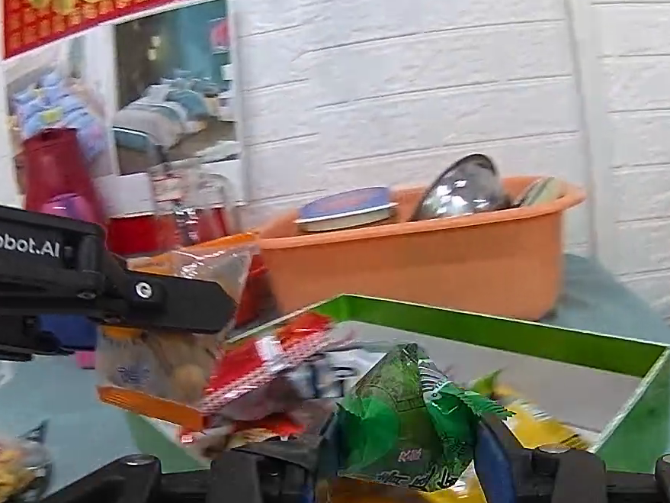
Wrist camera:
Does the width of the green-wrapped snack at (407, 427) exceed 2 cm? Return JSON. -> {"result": true}
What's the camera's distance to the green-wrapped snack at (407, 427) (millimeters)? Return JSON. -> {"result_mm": 129}
